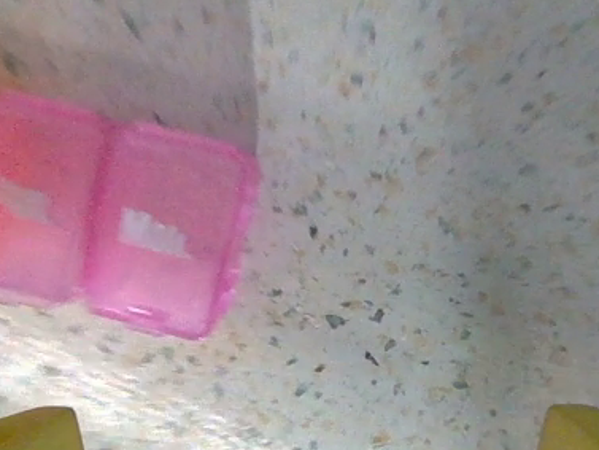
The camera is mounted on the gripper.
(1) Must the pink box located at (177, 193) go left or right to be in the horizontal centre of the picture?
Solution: Right.
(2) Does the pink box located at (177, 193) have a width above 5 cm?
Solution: No.
